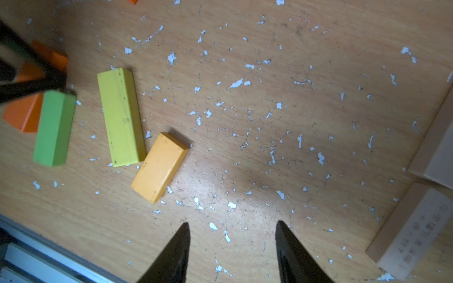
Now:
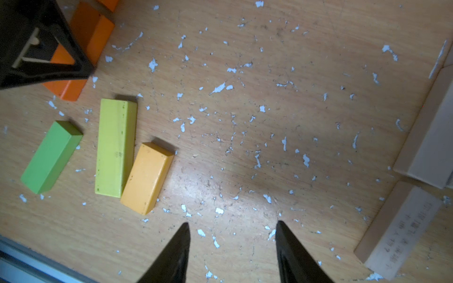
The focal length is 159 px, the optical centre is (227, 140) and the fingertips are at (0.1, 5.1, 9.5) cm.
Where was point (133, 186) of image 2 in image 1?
[145, 174]
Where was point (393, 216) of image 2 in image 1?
[407, 217]
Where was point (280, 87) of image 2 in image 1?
[298, 84]
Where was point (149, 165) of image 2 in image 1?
[164, 155]
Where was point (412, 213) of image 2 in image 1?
[427, 214]
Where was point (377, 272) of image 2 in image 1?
[389, 273]
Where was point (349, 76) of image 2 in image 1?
[367, 76]
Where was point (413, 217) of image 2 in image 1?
[427, 218]
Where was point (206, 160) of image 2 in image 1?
[221, 154]
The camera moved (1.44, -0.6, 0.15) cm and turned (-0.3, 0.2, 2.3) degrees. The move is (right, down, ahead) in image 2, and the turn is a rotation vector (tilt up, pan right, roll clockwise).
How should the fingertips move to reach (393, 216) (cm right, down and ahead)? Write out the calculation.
Same point in image 1: (407, 217)
Lens distortion: small
Without the rotation = (407, 217) rotated by (0.3, -0.2, -2.3) degrees = (408, 208)
Shift in x = 408 - 393 = 15 px
Pixels from centre = 408 - 227 = 181 px
Depth = (focal length * move right - pixels from centre * move ahead) / shift = (159 * 1.44 - 181 * 0.15) / 15 = (228.96 - 27.15) / 15 = 201.81 / 15 = 13.5 cm
Right of the camera: about 14.1 cm
Down from the camera: about 6.1 cm
From the fingertips = (right, down, depth) - fingertips = (14.1, 6.1, 13.5) - (0.1, 5.1, 9.5) = (14.0, 1.0, 4.0) cm
Between the fingers? no
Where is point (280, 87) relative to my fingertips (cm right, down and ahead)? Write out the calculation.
Same point in image 1: (298, 84)
Lens distortion: small
Without the rotation = (298, 84) rotated by (0.3, -0.2, -2.3) degrees = (295, 80)
Shift in x = 295 - 280 = 15 px
Pixels from centre = 295 - 227 = 68 px
Depth = (focal length * move right - pixels from centre * move ahead) / shift = (159 * 1.44 - 68 * 0.15) / 15 = (228.96 - 10.2) / 15 = 218.76 / 15 = 14.6 cm
Right of the camera: about 4.9 cm
Down from the camera: about -4.6 cm
From the fingertips = (right, down, depth) - fingertips = (4.9, -4.6, 14.6) - (0.1, 5.1, 9.5) = (4.8, -9.7, 5.1) cm
Between the fingers? no
